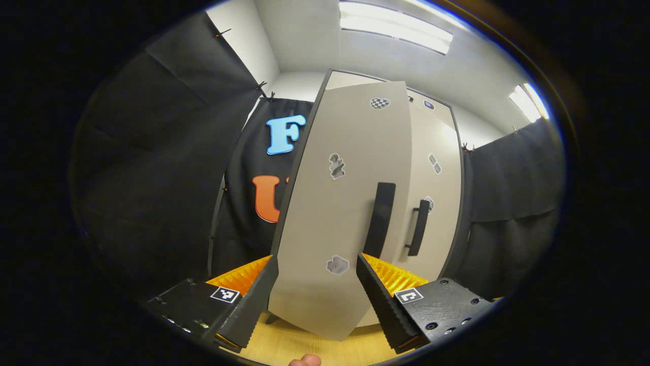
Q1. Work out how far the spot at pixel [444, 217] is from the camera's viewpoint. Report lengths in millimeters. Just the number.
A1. 342

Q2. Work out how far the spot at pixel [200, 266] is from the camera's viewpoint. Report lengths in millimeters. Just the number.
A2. 673

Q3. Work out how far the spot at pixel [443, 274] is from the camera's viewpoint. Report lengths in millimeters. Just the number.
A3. 316

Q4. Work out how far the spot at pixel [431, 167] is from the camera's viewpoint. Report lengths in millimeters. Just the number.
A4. 356

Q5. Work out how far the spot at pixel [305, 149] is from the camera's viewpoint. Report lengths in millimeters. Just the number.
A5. 417

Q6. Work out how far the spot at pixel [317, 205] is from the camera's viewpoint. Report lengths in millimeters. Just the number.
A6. 365

